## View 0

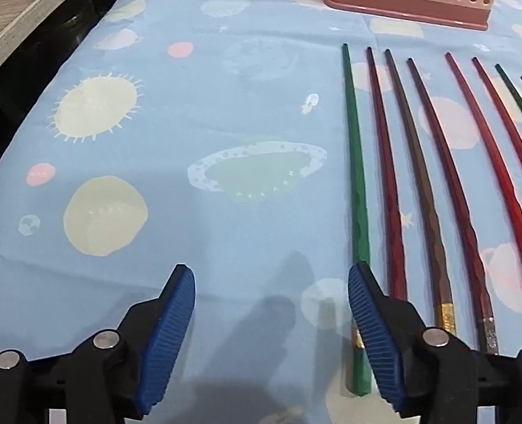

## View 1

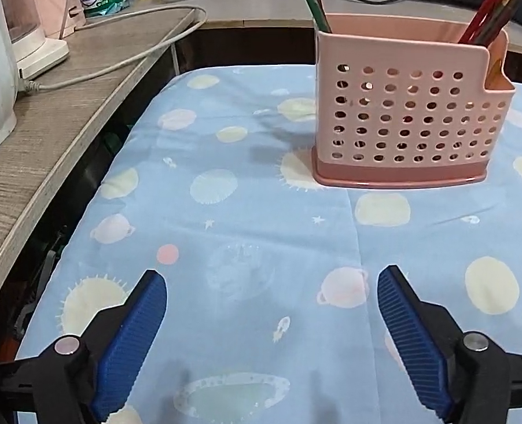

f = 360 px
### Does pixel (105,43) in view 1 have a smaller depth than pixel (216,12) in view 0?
nope

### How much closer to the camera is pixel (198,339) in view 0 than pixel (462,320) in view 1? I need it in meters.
0.082 metres

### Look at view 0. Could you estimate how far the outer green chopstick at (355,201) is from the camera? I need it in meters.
about 0.176 metres

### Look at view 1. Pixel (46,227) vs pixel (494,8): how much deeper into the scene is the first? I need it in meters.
about 0.285 metres

